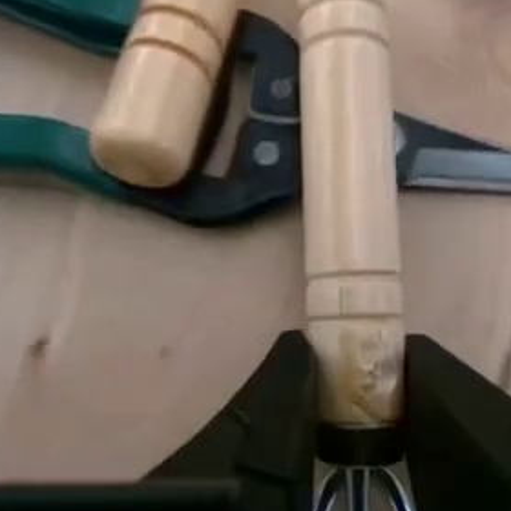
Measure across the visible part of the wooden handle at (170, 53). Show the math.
True span ≈ 1.6 cm
Edge pixels: (128, 41), (219, 68)
Apparent span = sqrt((219 - 128)^2 + (68 - 41)^2) = 95 px
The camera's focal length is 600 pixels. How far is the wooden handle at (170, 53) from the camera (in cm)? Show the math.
Depth = focal length * true span / apparent span = 600 * 1.6 / 95 = 10.1 cm
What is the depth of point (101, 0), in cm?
11.3
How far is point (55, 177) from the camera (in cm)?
11.4
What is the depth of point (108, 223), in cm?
11.8
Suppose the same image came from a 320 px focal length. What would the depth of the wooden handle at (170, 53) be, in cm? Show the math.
Depth = focal length * true span / apparent span = 320 * 1.6 / 95 = 5.4 cm
